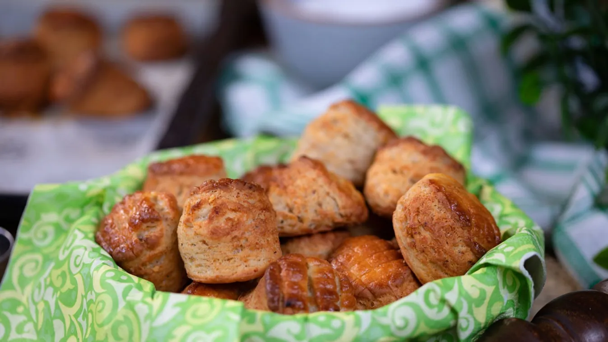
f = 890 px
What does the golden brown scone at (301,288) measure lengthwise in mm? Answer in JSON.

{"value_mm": 52}

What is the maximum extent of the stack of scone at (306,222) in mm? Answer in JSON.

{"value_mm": 197}

